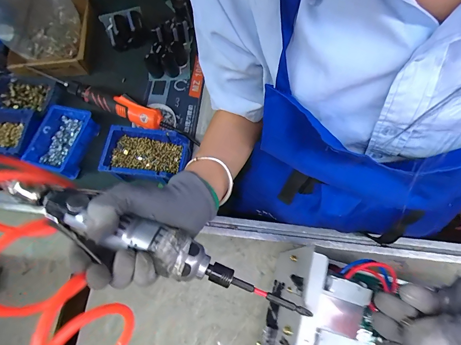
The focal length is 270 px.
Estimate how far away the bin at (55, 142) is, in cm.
59.5
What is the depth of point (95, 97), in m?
0.60
